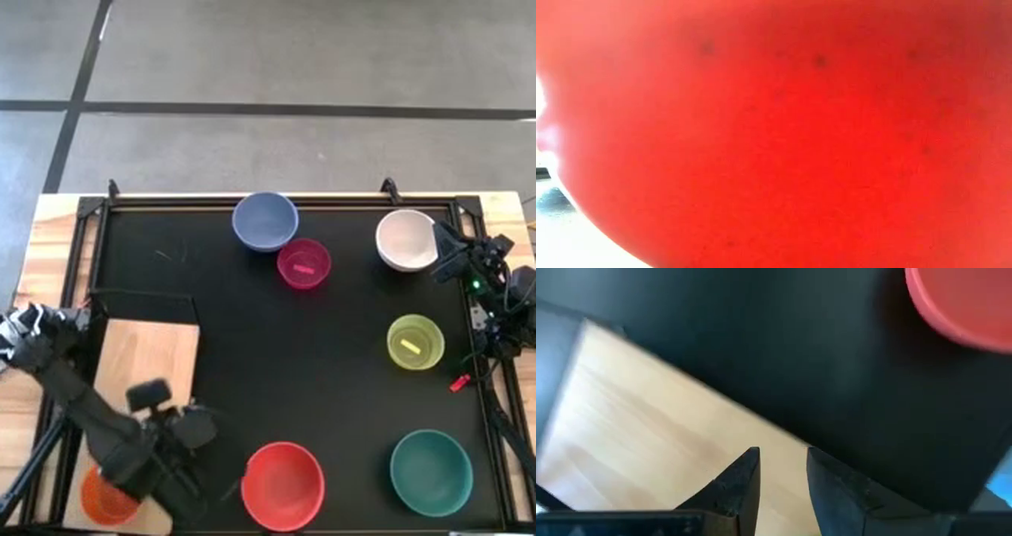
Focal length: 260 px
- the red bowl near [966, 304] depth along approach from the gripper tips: 4.9 in
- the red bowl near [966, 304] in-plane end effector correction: Right by 6.0 in, up by 2.7 in
